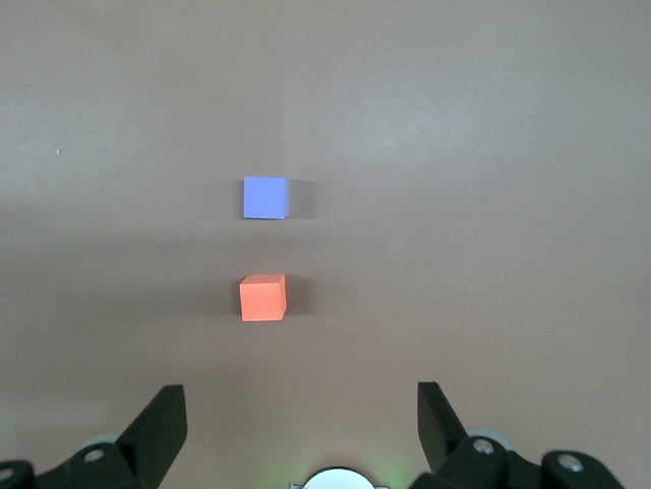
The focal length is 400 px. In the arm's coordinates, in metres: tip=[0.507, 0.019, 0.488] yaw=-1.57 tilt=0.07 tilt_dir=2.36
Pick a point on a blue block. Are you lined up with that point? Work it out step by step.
Blue block: at (265, 193)
Spot straight below the gripper: (334, 232)
Offset right in the image ≈ -0.099 m
Offset up in the image ≈ 0.067 m
Image right, in the arm's axes = (cos(yaw), sin(yaw)) = (cos(-1.57), sin(-1.57)) = (0.001, -1.000)
Image up, in the arm's axes = (-sin(yaw), cos(yaw)) = (1.000, 0.001)
Move = offset right × image right + offset up × image up = -0.099 × (0.001, -1.000) + 0.067 × (1.000, 0.001) = (0.067, 0.099) m
New position = tip + move = (0.507, 0.019) + (0.067, 0.099) = (0.574, 0.118) m
Length of the move = √(0.067² + 0.099²) = 0.120 m
Lined up (within 0.02 m)? 0.120 ≥ 0.02, so no
